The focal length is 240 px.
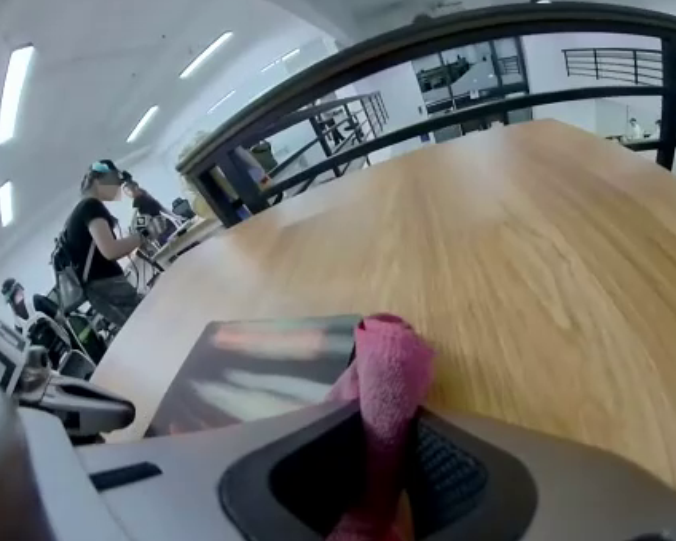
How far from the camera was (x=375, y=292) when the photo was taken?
20.5 centimetres

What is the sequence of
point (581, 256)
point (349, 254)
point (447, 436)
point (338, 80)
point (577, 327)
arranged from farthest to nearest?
point (338, 80)
point (349, 254)
point (581, 256)
point (577, 327)
point (447, 436)

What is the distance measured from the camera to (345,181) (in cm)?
51.4

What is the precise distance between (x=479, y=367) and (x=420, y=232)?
0.16 m

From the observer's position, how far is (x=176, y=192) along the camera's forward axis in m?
5.34

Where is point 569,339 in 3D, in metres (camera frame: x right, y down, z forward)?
(0.129, 0.038, 0.093)

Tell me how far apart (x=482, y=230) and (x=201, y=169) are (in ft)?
2.78

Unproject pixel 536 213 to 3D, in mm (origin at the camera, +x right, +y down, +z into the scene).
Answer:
(184, -58, 176)

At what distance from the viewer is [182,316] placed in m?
0.40

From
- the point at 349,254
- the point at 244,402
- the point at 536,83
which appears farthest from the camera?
the point at 536,83

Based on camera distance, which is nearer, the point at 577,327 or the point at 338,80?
the point at 577,327

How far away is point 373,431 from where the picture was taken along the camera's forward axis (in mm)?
80

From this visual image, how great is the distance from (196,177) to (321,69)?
0.53 m

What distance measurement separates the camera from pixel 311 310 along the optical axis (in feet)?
0.76

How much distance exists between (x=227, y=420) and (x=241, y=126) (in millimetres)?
703

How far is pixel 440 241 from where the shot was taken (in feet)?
0.70

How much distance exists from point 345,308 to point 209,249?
58.2cm

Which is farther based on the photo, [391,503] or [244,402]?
[244,402]

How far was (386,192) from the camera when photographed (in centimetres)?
36.3

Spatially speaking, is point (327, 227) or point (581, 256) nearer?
point (581, 256)

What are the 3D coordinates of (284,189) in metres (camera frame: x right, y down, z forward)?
(-0.173, -0.258, 0.752)

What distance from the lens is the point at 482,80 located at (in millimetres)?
3902

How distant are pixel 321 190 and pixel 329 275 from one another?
335mm
